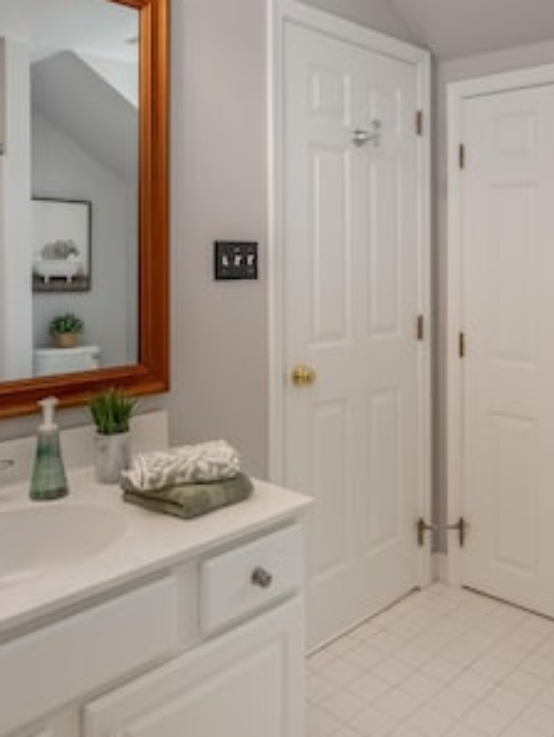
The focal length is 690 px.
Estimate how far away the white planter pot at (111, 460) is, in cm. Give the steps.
Edge pixels: (113, 433), (113, 484)
Physical size ≈ 11.8 cm
Size in the image = 484 - 433 = 51 px
Distance from the camera = focal length · physical size / size in the image = 690 · 11.8 / 51 = 159.6 cm
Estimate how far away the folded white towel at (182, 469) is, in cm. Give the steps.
Edge pixels: (123, 476), (240, 457)
Physical size ≈ 25.1 cm
Size in the image = √((240 - 123)² + (476 - 457)²) = 119 px
Distance from the camera = focal length · physical size / size in the image = 690 · 25.1 / 119 = 145.5 cm
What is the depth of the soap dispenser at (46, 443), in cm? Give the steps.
Edge pixels: (49, 396), (48, 501)
Physical size ≈ 22.5 cm
Size in the image = √((49 - 48)² + (501 - 396)²) = 105 px
Distance from the camera = focal length · physical size / size in the image = 690 · 22.5 / 105 = 147.9 cm
